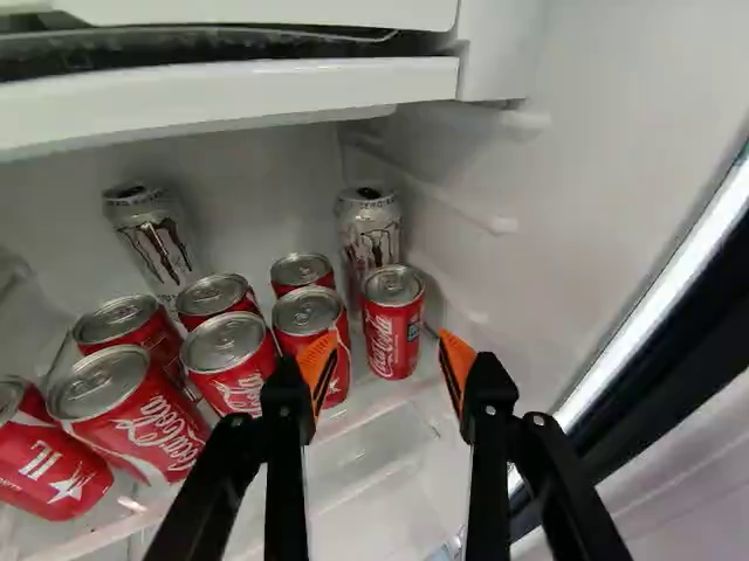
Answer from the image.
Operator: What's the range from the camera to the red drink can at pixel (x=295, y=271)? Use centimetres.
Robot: 24.8 cm
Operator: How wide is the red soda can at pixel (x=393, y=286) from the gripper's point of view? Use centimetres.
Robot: 5.0 cm
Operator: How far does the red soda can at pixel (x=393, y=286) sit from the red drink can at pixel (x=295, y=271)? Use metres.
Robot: 0.090 m
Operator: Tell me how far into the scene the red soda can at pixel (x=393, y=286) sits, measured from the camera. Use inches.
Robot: 9.1 in
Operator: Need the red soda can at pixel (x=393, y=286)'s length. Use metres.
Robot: 0.110 m
